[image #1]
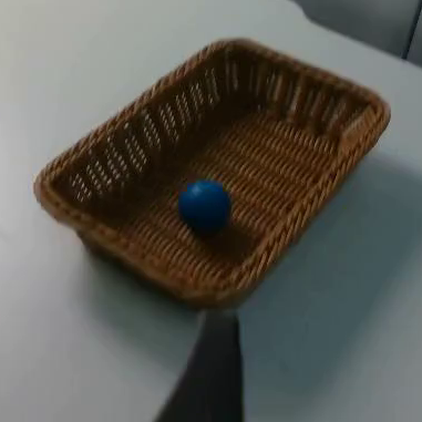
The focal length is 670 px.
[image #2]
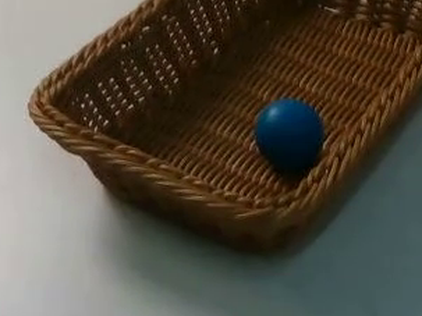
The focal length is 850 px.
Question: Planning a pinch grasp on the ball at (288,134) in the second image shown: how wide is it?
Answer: ~44 mm

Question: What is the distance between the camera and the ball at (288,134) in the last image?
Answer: ~535 mm

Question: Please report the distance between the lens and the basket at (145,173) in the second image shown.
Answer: ~482 mm

